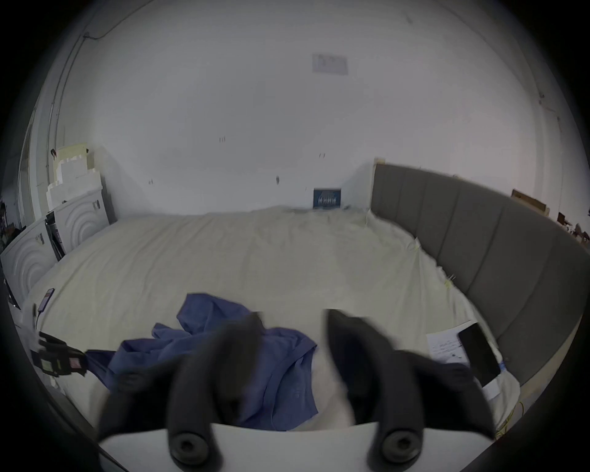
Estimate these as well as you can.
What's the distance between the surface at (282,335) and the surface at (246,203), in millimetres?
approximately 946 millimetres
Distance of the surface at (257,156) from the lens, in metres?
approximately 0.976 metres
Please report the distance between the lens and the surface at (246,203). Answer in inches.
approximately 43.2 inches
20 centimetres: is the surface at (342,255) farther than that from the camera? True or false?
true
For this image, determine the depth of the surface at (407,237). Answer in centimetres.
approximately 57.7 centimetres
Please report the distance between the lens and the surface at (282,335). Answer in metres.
approximately 0.292 metres
